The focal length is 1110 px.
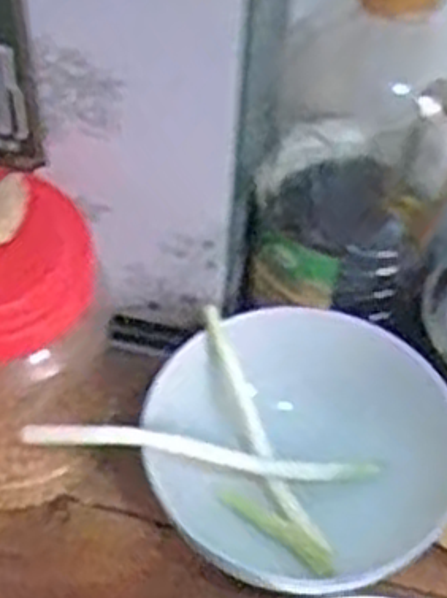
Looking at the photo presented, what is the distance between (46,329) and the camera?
0.558 m

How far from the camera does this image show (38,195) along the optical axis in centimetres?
57.3

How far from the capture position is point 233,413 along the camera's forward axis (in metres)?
0.649

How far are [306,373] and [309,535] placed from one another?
9.5cm

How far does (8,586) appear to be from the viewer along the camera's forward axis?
0.644m

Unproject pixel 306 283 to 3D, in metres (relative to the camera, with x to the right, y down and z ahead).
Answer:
(0.048, -0.009, 0.660)

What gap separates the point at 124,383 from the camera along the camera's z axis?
702mm

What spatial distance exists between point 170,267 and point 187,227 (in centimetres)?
4.0

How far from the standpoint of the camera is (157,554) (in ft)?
2.144

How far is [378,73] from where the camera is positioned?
66.3cm

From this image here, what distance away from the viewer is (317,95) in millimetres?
660

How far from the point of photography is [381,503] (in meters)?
0.646

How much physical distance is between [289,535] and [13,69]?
0.958ft

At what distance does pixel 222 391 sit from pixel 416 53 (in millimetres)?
220

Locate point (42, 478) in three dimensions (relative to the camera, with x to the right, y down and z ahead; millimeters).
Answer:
(-107, 106, 648)

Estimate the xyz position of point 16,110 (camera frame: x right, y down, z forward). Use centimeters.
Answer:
(-11.0, -10.0, 59.6)

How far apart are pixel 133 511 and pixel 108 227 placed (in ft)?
0.572

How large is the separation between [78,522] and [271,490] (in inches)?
4.81
